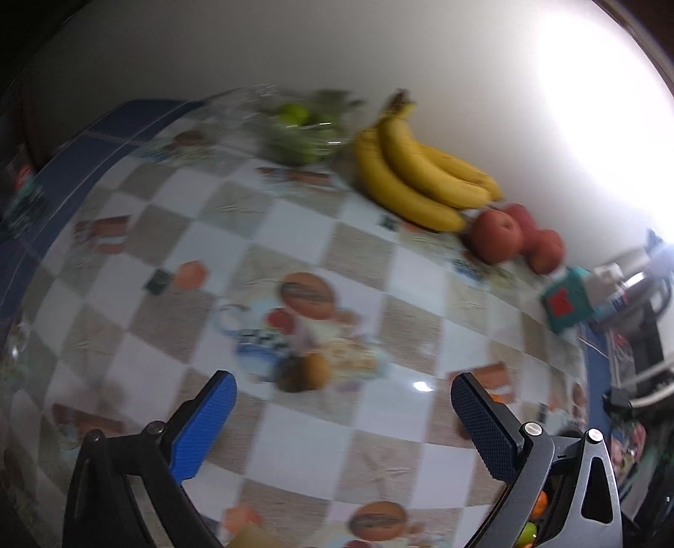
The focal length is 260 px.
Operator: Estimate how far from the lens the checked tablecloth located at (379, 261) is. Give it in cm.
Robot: Roughly 25.6 centimetres from the viewpoint.
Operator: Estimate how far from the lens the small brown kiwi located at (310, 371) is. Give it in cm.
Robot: Roughly 17.4 centimetres from the viewpoint.
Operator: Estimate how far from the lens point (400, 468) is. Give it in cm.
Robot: Roughly 17.5 centimetres from the viewpoint.
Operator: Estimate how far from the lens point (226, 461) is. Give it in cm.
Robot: Roughly 14.4 centimetres from the viewpoint.
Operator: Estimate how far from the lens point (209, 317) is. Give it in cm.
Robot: Roughly 18.8 centimetres from the viewpoint.
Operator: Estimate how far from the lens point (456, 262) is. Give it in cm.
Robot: Roughly 29.2 centimetres from the viewpoint.
